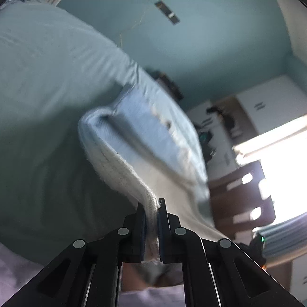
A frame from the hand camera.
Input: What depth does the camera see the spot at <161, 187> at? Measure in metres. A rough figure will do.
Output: about 0.45 metres
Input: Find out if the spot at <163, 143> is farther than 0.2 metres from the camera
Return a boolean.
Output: true
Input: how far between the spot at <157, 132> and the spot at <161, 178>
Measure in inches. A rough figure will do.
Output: about 6 inches
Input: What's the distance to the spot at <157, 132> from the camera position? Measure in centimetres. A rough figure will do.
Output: about 47 centimetres
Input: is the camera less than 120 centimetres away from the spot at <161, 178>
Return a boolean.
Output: true
